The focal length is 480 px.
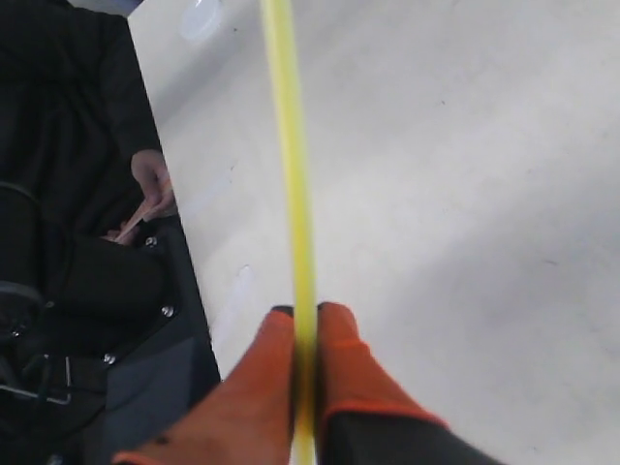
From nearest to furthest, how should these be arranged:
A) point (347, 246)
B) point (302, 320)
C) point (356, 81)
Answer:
point (302, 320), point (347, 246), point (356, 81)

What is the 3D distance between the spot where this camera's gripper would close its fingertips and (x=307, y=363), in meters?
0.024

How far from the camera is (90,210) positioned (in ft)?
2.293

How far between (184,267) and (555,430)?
0.299 metres

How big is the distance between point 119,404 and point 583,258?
0.359 m

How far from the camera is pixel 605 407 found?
0.223 metres

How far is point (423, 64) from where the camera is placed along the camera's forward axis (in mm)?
351

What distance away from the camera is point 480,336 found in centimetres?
26.4

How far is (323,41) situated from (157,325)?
283 millimetres

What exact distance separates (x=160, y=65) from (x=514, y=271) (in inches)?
18.38

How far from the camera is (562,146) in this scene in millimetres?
275

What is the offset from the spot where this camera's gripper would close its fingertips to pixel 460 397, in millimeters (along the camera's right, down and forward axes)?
(82, 69, 138)

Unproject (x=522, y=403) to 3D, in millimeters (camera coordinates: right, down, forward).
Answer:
(107, 97, 241)

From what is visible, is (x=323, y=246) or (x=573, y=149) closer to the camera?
(x=573, y=149)

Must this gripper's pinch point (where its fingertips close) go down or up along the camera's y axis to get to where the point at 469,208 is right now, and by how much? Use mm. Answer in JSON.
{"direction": "up", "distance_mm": 33}

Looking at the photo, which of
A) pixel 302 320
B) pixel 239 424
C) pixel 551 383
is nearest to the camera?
pixel 239 424

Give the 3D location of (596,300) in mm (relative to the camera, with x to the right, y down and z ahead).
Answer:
(143, 45, 240)

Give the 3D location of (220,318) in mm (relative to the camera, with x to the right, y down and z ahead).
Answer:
(-69, 85, 374)

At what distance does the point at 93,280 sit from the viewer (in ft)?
1.232

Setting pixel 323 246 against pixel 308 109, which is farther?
pixel 308 109

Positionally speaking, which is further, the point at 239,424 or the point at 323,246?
the point at 323,246

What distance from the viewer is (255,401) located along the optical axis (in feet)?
0.243

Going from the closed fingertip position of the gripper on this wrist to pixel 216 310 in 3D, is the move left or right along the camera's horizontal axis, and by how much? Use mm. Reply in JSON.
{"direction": "left", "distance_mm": 72}

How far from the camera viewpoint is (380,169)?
33.9 cm

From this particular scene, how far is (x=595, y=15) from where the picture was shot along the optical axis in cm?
29.2

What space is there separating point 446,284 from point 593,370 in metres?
0.083

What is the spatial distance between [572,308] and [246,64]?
1.175 feet
